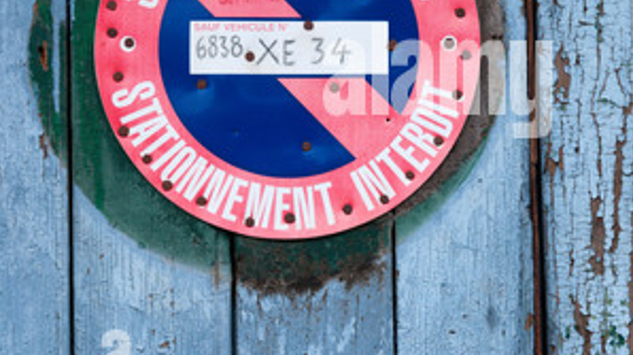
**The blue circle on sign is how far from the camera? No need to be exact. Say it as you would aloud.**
one hundred thirteen centimetres

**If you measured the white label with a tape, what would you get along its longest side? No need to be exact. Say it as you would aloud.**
fifteen centimetres

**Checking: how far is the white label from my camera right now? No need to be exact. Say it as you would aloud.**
one hundred thirteen centimetres

